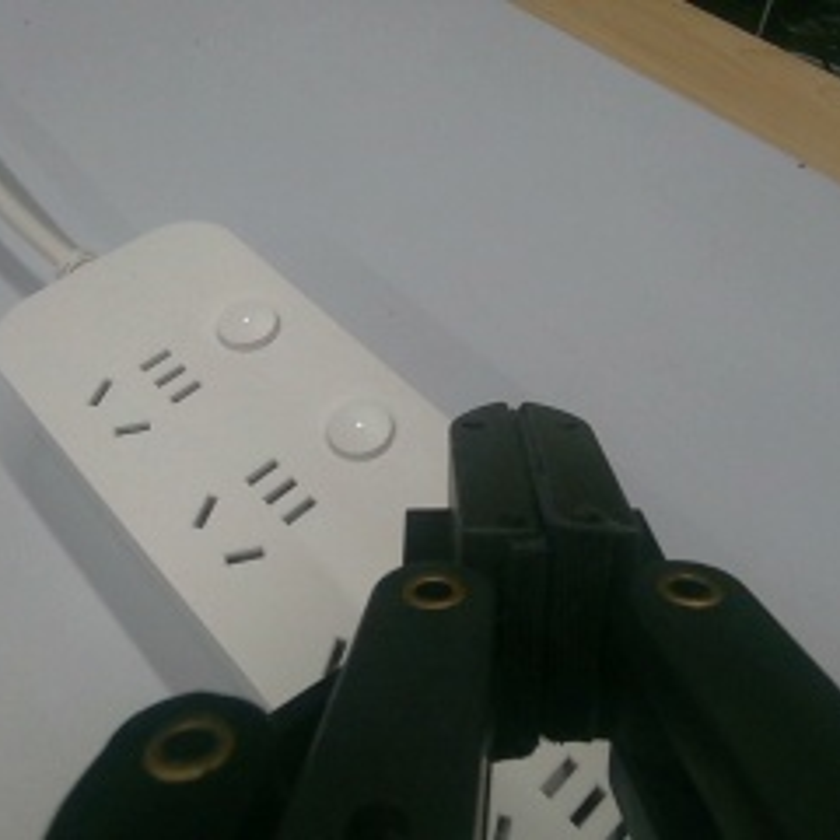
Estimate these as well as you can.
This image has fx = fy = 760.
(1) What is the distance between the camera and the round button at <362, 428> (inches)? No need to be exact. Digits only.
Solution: 6
